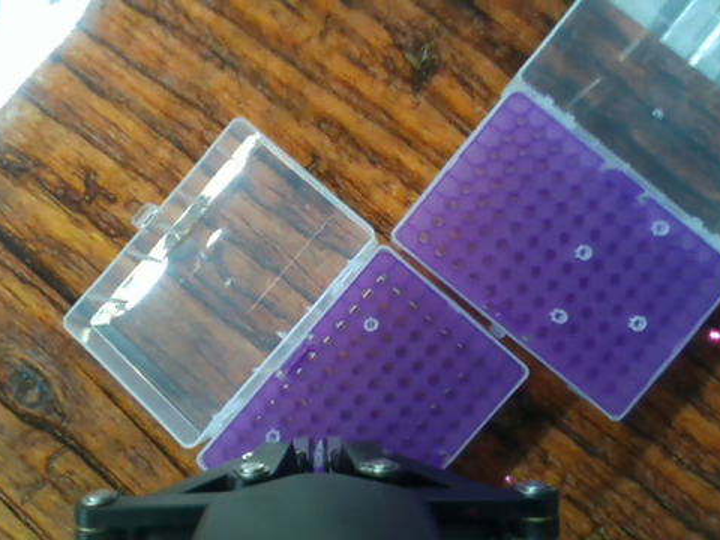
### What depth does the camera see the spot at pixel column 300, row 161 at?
328 millimeters.

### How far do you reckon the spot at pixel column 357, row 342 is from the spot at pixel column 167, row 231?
110 millimeters.

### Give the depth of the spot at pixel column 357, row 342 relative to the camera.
287 millimeters.

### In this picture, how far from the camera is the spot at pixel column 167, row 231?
322 millimeters.

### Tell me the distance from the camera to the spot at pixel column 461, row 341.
287 millimeters.

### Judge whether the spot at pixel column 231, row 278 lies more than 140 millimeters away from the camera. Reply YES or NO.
YES.

